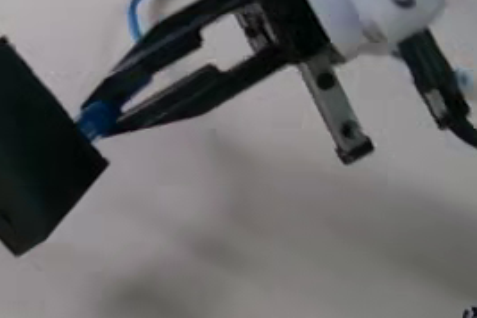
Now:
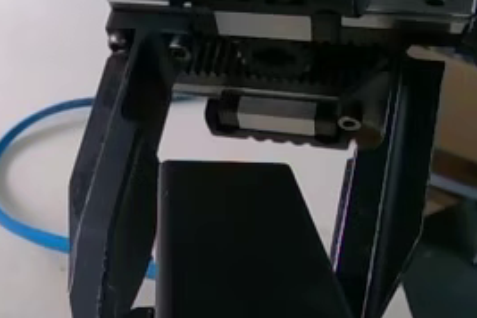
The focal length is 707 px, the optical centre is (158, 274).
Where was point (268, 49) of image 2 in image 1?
moved
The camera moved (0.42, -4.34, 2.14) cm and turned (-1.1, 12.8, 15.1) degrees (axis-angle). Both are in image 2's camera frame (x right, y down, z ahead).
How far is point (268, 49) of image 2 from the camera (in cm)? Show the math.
In image 1: it moved, so can't triangulate
Estimated depth ≈ 13.5 cm
